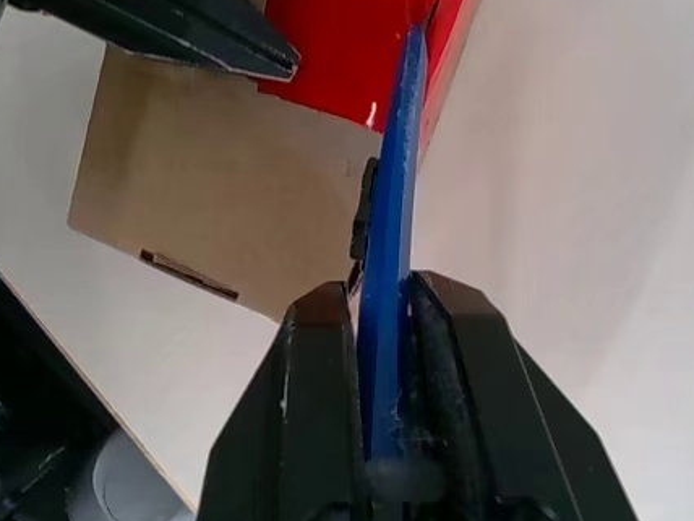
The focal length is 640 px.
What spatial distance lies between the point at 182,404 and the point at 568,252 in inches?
6.77

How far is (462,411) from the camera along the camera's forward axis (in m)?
0.068

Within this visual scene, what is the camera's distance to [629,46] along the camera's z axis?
0.206 meters

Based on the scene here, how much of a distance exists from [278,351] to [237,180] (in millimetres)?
115

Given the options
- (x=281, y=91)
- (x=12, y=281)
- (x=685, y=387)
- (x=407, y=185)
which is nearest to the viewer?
(x=407, y=185)

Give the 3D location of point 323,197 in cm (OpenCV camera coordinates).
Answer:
(-0.6, -1.8, 17.7)

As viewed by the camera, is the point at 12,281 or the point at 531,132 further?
the point at 12,281

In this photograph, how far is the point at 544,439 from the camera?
0.064m

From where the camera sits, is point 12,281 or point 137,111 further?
point 12,281

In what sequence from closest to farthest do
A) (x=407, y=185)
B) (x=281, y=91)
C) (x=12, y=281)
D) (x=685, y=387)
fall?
(x=407, y=185) < (x=281, y=91) < (x=685, y=387) < (x=12, y=281)

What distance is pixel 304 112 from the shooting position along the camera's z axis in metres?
0.173

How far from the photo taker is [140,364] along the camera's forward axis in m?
0.282

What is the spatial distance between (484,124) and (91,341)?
7.55 inches

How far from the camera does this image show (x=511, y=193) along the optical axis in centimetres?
22.5

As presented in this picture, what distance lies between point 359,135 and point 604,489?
0.406 ft

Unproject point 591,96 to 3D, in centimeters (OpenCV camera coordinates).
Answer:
(8.1, -5.5, 21.2)

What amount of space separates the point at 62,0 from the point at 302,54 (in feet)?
0.194

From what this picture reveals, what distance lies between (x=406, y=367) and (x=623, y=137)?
0.539 ft

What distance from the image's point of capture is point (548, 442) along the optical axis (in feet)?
0.209

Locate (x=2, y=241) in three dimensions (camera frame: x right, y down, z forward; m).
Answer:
(-0.153, -0.009, 0.283)

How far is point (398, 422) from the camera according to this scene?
2.94 inches

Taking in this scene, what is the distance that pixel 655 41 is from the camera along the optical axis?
20.3cm

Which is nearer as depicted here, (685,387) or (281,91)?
(281,91)
